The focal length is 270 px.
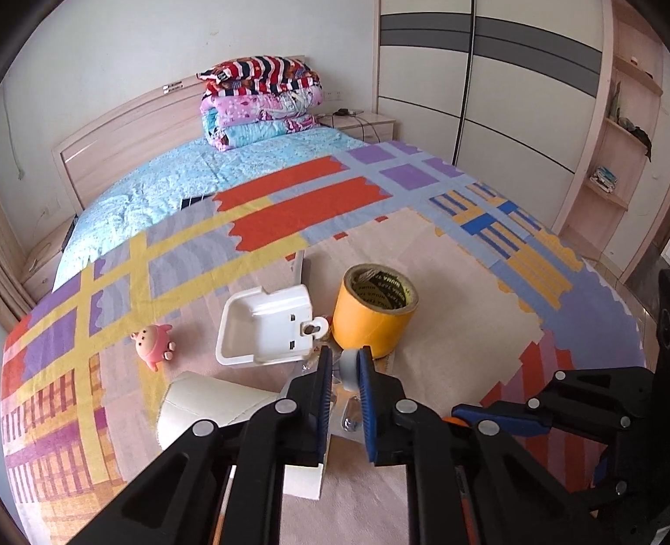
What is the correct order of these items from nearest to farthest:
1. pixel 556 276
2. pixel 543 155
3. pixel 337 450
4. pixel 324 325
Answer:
pixel 337 450, pixel 324 325, pixel 556 276, pixel 543 155

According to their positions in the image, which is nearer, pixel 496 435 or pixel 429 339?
pixel 496 435

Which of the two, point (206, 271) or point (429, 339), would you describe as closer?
point (429, 339)

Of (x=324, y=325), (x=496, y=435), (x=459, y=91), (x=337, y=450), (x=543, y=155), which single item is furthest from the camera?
(x=459, y=91)

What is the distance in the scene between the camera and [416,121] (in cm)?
166.7

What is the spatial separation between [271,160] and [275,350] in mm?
1040

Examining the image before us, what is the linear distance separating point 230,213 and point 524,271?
313 mm

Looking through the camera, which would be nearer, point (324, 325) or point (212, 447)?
point (212, 447)

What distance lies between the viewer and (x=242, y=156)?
3.568 feet

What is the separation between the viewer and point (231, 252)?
0.234 m

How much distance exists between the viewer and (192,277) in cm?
21.5

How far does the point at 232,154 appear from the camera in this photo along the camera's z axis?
3.664ft

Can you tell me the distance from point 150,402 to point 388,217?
0.873ft

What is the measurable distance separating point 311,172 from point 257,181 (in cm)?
7.0

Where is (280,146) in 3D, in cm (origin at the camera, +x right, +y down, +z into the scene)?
(-25.9, -59.3, 114.4)

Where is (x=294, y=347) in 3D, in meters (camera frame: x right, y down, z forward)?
(-0.024, 0.044, 0.154)

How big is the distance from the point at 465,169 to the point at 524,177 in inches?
16.70

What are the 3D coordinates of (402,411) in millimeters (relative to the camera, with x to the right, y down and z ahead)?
(21, 43, 73)

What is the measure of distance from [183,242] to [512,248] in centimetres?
34.5

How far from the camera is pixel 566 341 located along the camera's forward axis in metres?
0.161

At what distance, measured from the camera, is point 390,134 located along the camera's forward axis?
5.734ft

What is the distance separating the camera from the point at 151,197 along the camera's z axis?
0.904 m

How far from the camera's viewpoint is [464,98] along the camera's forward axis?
1.273m
